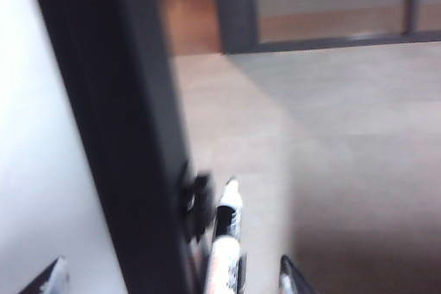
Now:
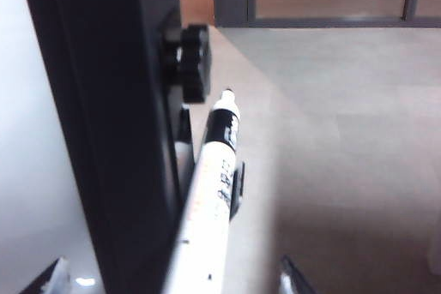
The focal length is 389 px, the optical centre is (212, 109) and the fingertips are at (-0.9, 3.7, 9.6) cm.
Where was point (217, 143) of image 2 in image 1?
[223, 239]
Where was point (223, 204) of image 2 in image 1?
out of view
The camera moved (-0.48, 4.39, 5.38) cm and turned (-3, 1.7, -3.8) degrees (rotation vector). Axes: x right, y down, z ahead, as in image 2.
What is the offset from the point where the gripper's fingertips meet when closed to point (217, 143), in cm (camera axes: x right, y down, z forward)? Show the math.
Same point in image 1: (223, 239)
Lens distortion: small
With the camera's turn undone = (223, 239) rotated by (3, -1.7, 3.8) degrees = (204, 217)
Shift in y = 217 - 143 = 74 px
Pixels from centre = 217 - 109 = 108 px
Depth = (focal length × move down - pixels from centre × move ahead) / shift = (389 × 4.39 - 108 × 5.38) / 74 = (1707.71 - 581.04) / 74 = 1126.67 / 74 = 15.2 cm
Right of the camera = (x - centre x) × depth / focal length = (217 - 212) × 15.2 / 389 = 0.2 cm
Down from the camera = (y - centre y) × depth / focal length = (143 - 109) × 15.2 / 389 = 1.3 cm
From the fingertips = (right, down, depth) - fingertips = (0.2, 1.3, 15.2) - (-0.9, 3.7, 9.6) = (1.1, -2.4, 5.6) cm
Between the fingers? no
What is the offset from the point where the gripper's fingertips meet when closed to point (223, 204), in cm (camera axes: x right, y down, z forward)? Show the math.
Same point in image 1: out of view, so can't triangulate
Depth by eye ≈ 12.8 cm
Right of the camera = (x - centre x) × depth / focal length = (223 - 212) × 12.8 / 389 = 0.4 cm
Down from the camera = (y - centre y) × depth / focal length = (204 - 109) × 12.8 / 389 = 3.1 cm
From the fingertips = (right, down, depth) - fingertips = (0.4, 3.1, 12.8) - (-0.9, 3.7, 9.6) = (1.3, -0.6, 3.2) cm
Between the fingers? no
